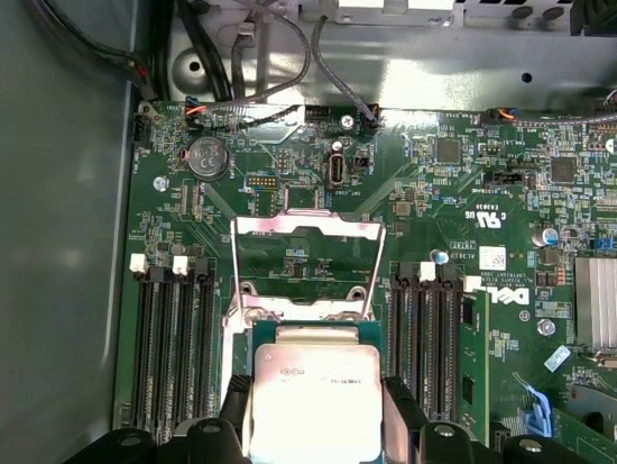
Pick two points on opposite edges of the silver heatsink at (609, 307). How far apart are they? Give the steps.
Physical span ≈ 4.2 cm
Edge pixels: (609, 257), (609, 348)
Apparent span = 348 − 257 = 91 px
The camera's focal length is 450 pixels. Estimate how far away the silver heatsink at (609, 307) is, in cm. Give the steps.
Distance from the camera = focal length × physical span / apparent span = 450 × 4.2 / 91 = 20.8 cm
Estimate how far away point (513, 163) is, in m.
0.224
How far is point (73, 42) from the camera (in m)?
0.160
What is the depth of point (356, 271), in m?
0.221
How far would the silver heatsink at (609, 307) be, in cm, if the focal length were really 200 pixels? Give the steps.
Distance from the camera = focal length × physical span / apparent span = 200 × 4.2 / 91 = 9.2 cm
